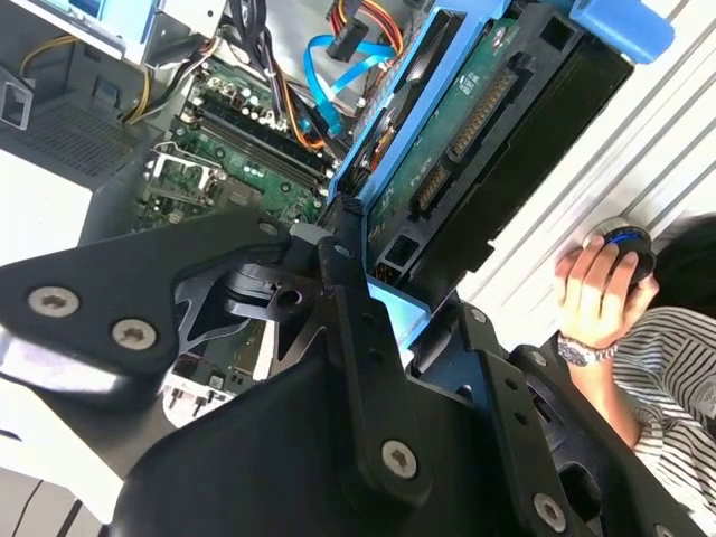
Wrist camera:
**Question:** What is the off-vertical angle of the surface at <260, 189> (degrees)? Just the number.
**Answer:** 85

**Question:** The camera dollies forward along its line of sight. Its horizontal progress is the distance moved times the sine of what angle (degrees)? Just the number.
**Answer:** 33

